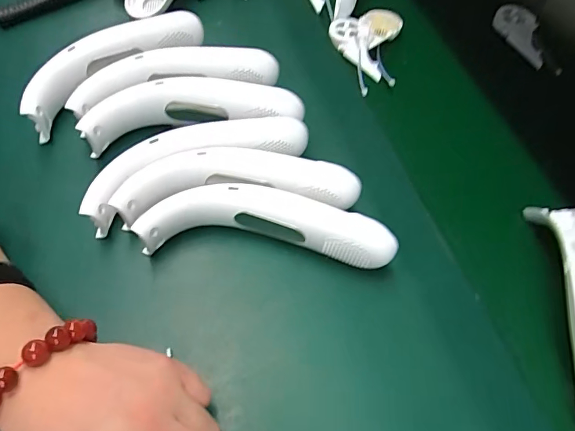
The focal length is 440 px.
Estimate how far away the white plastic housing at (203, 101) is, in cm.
41.1
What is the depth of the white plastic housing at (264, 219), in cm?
35.3
